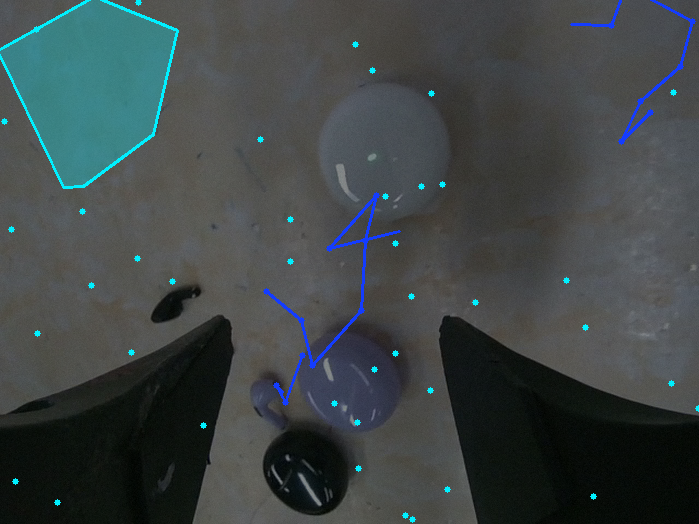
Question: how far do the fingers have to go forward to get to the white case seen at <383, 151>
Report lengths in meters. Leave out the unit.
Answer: 0.046

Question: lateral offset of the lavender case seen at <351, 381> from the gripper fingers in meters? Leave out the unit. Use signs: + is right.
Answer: 0.004

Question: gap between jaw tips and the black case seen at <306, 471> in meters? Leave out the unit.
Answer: 0.115

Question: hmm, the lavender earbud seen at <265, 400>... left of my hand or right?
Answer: left

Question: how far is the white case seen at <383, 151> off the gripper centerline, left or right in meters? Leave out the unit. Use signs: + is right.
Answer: 0.016

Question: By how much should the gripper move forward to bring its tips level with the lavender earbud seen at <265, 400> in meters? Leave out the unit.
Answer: 0.012

